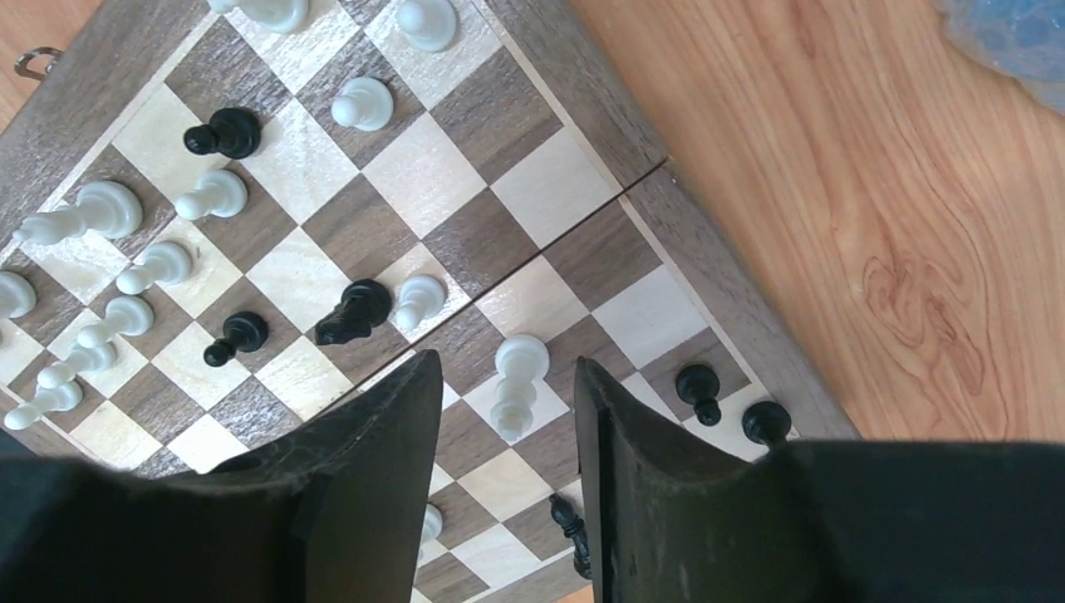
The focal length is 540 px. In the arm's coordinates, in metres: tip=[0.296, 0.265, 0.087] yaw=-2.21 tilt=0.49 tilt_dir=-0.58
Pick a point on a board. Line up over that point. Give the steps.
Board: at (471, 197)
Going straight down, the gripper lands at: (515, 299)
Gap right in the picture: about -0.015 m
Gap up in the picture: about 0.036 m
Picture right, in the arm's axes = (cos(yaw), sin(yaw)) = (cos(-2.21), sin(-2.21)) = (-0.597, -0.803)
Picture up, in the arm's axes = (-sin(yaw), cos(yaw)) = (0.803, -0.597)
Move = gap right * picture right + gap up * picture up = -0.015 * (-0.597, -0.803) + 0.036 * (0.803, -0.597) = (0.038, -0.009) m
Target = tip + move = (0.296, 0.265) + (0.038, -0.009) = (0.334, 0.256) m
Length of the move = sqrt(0.038^2 + (-0.009)^2) = 0.039 m
Lined up to begin with (within 0.02 m)? 0.039 >= 0.02, so no
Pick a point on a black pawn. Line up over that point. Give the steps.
Black pawn: at (245, 332)
Going straight down, the gripper lands at: (515, 299)
Gap right in the picture: about -0.100 m
Gap up in the picture: about -0.012 m
Picture right, in the arm's axes = (cos(yaw), sin(yaw)) = (cos(-2.21), sin(-2.21)) = (-0.597, -0.803)
Picture up, in the arm's axes = (-sin(yaw), cos(yaw)) = (0.803, -0.597)
Move = gap right * picture right + gap up * picture up = -0.100 * (-0.597, -0.803) + (-0.012) * (0.803, -0.597) = (0.050, 0.087) m
Target = tip + move = (0.296, 0.265) + (0.050, 0.087) = (0.346, 0.352) m
Length of the move = sqrt(0.050^2 + 0.087^2) = 0.100 m
Lined up to begin with (within 0.02 m)? 0.100 >= 0.02, so no
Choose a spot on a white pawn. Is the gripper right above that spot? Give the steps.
White pawn: at (220, 195)
Going straight down, the gripper lands at: (515, 299)
Gap right in the picture: about -0.096 m
Gap up in the picture: about 0.038 m
Picture right, in the arm's axes = (cos(yaw), sin(yaw)) = (cos(-2.21), sin(-2.21)) = (-0.597, -0.803)
Picture up, in the arm's axes = (-sin(yaw), cos(yaw)) = (0.803, -0.597)
Move = gap right * picture right + gap up * picture up = -0.096 * (-0.597, -0.803) + 0.038 * (0.803, -0.597) = (0.088, 0.054) m
Target = tip + move = (0.296, 0.265) + (0.088, 0.054) = (0.384, 0.319) m
Length of the move = sqrt(0.088^2 + 0.054^2) = 0.103 m
Lined up (within 0.02 m)? 0.103 >= 0.02, so no
